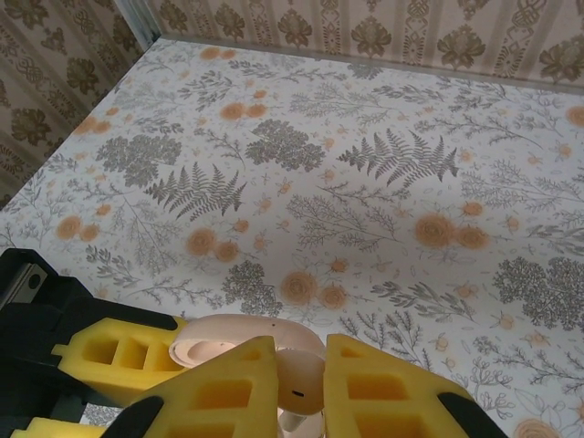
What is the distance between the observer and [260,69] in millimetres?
632

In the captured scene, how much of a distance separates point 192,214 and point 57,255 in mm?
201

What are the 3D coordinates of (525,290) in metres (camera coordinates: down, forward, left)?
(0.075, 0.369, -0.241)

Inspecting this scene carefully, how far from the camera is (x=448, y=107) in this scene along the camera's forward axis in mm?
514

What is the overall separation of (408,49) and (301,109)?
0.674 feet

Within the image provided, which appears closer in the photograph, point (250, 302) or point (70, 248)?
point (250, 302)

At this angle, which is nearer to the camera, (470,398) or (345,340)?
(470,398)

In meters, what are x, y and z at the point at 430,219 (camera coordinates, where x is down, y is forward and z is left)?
(0.001, 0.429, -0.164)

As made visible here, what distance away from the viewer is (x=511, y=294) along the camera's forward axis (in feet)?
1.214

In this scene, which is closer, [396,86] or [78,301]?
[78,301]

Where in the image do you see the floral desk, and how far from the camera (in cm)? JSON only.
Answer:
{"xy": [383, 182], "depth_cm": 46.7}

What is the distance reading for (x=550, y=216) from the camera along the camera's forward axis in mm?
405

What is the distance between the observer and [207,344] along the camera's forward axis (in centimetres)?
11.6

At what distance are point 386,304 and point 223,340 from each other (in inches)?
12.04

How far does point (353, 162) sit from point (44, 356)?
1.404 ft

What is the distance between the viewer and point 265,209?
1.565 feet

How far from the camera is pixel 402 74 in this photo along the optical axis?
22.22 inches

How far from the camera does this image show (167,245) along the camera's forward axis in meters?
0.475
